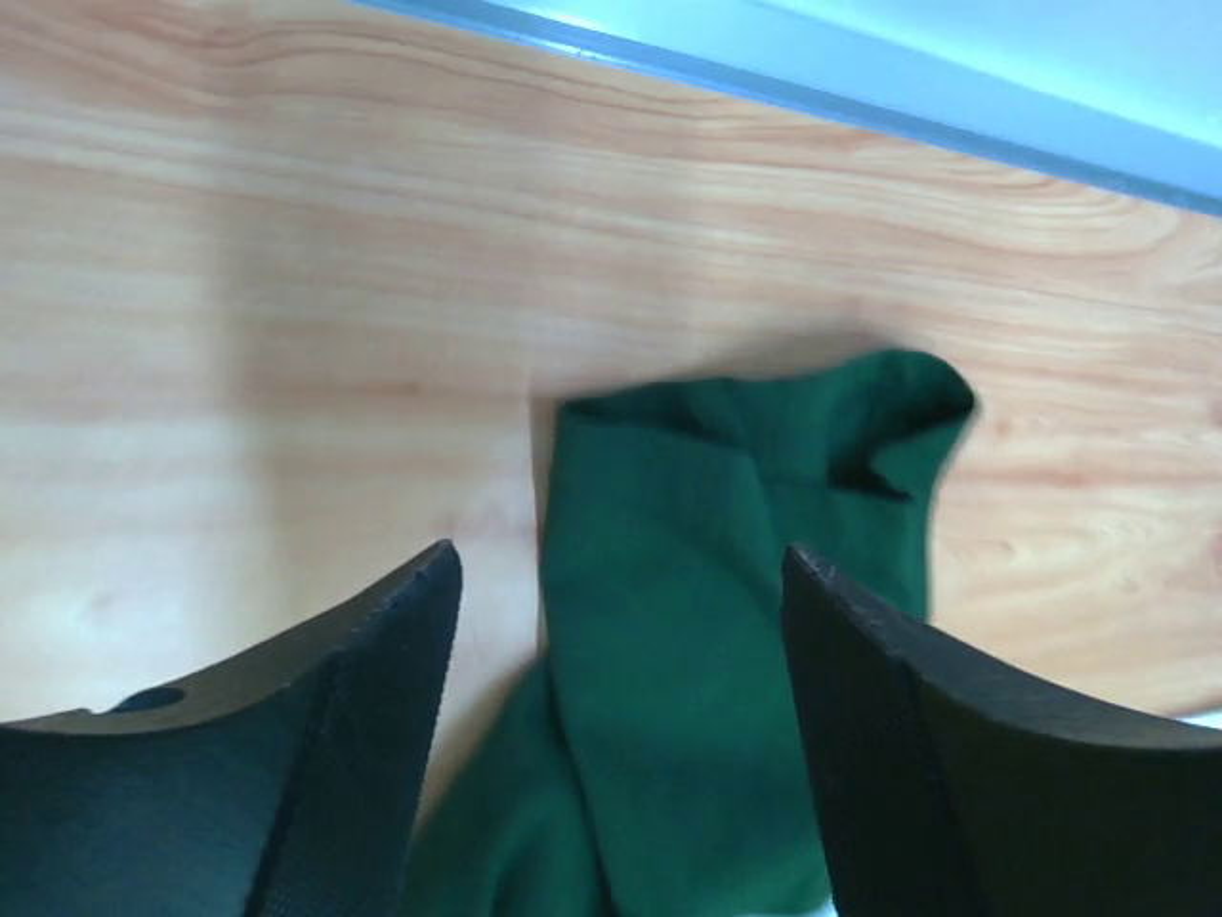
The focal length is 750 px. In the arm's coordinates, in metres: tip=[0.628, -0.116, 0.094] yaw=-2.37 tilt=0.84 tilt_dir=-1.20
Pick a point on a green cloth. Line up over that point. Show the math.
Green cloth: pixel (634, 788)
Spot straight below the gripper: (518, 510)
Offset right in the picture ~ 0.034 m
Offset up in the picture ~ -0.087 m
Picture right, in the arm's axes = (cos(yaw), sin(yaw)) = (cos(-2.37), sin(-2.37)) = (-0.717, -0.697)
Picture up, in the arm's axes = (-sin(yaw), cos(yaw)) = (0.697, -0.717)
Move = offset right * picture right + offset up * picture up = 0.034 * (-0.717, -0.697) + (-0.087) * (0.697, -0.717) = (-0.085, 0.039) m
Target = tip + move = (0.628, -0.116) + (-0.085, 0.039) = (0.543, -0.077) m
Distance to move = sqrt((-0.085)**2 + 0.039**2) = 0.094 m
Already lined up (within 0.02 m)? 0.094 >= 0.02, so no
